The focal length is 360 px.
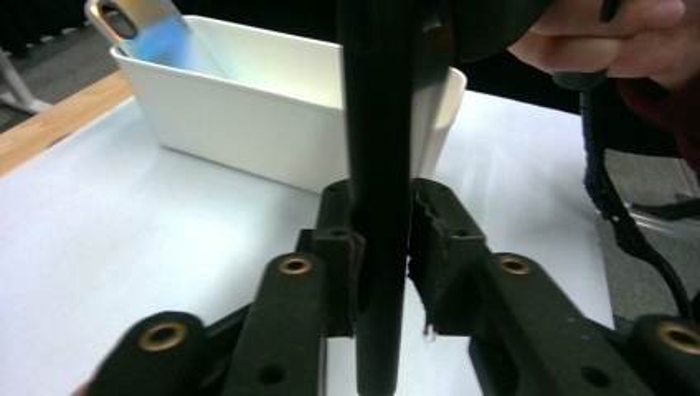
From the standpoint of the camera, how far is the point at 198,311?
0.231m

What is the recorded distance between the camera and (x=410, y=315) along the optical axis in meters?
0.237

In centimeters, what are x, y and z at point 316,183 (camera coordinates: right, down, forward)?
(-2.7, -1.2, 29.6)

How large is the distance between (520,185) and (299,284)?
0.318 m

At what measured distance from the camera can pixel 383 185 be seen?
0.247 feet

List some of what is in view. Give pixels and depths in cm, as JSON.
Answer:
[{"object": "case", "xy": [378, 164], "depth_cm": 7.3}, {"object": "bin", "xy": [248, 124], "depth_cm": 27.6}, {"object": "phone", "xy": [141, 28], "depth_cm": 29.5}]

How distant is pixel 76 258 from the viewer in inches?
10.04

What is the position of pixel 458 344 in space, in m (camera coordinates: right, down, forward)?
(0.069, 0.092, 0.225)

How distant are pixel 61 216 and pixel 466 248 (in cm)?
32.5

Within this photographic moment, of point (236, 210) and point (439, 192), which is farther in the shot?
point (236, 210)

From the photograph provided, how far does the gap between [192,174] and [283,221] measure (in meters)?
0.103

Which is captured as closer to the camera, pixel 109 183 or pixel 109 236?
pixel 109 236

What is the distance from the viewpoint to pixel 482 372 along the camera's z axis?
69mm

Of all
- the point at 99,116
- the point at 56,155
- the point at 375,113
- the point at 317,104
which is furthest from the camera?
the point at 99,116

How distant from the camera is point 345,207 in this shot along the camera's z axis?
90mm

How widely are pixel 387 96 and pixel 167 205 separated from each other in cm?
27.8

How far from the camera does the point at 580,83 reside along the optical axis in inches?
7.48

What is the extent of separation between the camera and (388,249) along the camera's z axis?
82 mm
